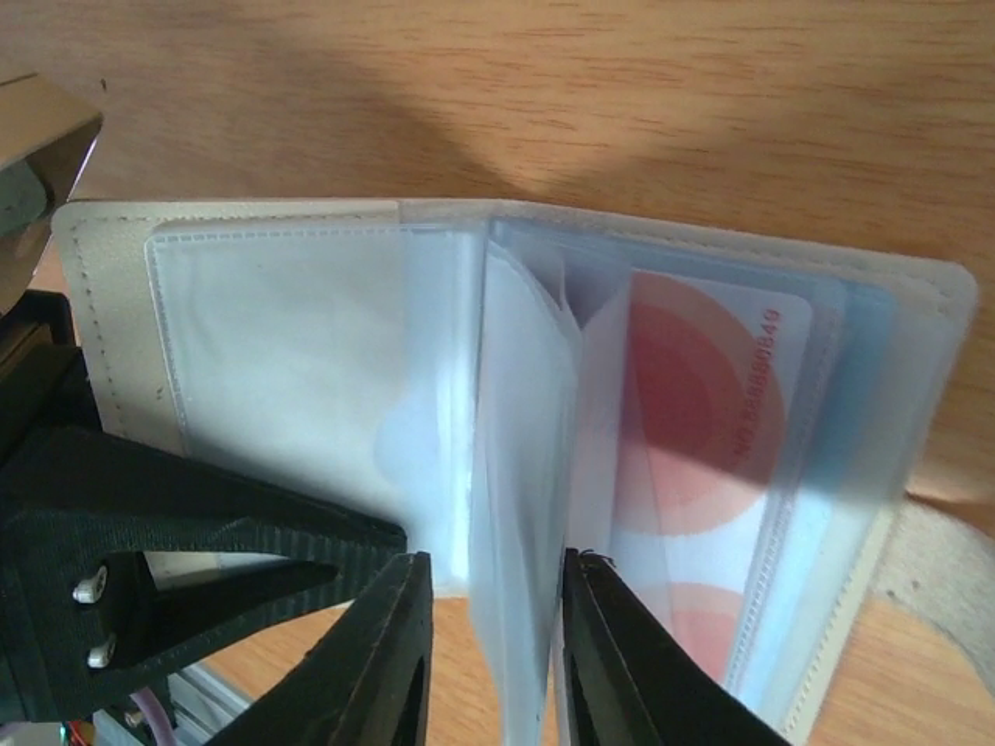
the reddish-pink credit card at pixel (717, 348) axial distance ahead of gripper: 0.03 m
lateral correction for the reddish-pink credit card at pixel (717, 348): right
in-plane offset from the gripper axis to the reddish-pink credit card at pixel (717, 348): right by 0.04 m, then up by 0.03 m
